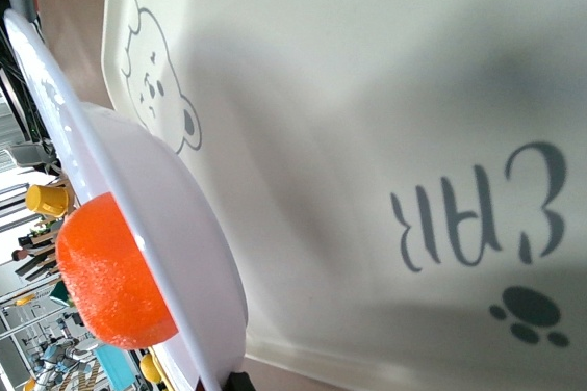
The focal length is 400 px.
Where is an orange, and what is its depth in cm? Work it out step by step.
Position in the image: (109, 281)
Edge pixels: (76, 211), (141, 347)
Apparent size = √((141 - 76)² + (347 - 211)²) = 151 px
True size ≈ 6.2 cm
Depth = focal length · true size / apparent size = 400 · 6.2 / 151 = 16.4 cm
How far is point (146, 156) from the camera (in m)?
0.133
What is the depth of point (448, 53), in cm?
10.3
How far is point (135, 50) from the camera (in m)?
0.283
